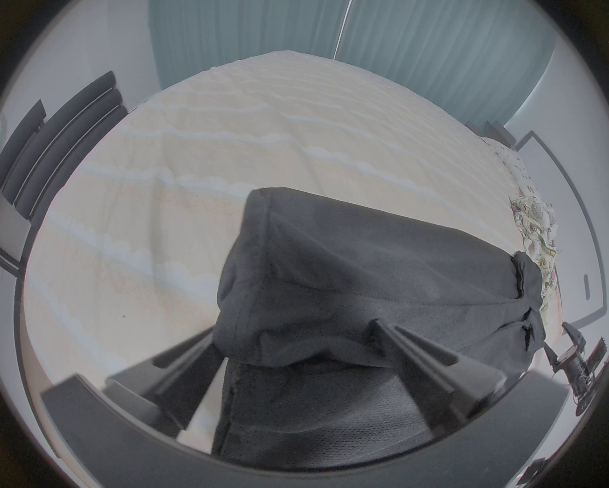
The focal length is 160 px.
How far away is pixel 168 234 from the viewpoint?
0.098 meters

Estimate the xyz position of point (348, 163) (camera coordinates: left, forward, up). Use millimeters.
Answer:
(-47, 160, 84)

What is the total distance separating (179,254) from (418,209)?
22.0 cm

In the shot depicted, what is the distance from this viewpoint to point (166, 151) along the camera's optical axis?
5.22 inches

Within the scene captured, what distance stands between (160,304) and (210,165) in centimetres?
12.1

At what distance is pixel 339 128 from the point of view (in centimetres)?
19.0

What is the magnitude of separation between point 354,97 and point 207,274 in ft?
1.377

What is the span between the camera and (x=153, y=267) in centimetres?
8.6

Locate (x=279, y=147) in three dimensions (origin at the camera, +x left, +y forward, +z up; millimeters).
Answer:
(24, 152, 97)

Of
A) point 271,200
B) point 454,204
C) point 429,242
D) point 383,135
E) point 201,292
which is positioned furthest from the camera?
point 383,135

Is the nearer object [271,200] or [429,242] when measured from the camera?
[271,200]

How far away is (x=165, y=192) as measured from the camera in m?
0.111

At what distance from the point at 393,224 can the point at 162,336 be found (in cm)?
19.7

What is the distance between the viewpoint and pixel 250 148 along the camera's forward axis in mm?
148

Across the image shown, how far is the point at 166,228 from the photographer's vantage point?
9.9 centimetres

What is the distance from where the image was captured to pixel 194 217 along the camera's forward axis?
0.352 feet

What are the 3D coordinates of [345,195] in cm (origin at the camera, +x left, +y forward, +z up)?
(-3.8, 14.1, 4.3)

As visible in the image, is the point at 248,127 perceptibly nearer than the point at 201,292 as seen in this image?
No

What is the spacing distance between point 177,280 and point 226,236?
43 mm

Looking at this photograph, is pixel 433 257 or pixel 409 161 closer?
pixel 433 257

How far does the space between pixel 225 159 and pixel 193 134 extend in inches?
2.98

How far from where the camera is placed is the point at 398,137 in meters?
0.219

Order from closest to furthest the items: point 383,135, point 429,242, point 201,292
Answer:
point 201,292 → point 429,242 → point 383,135
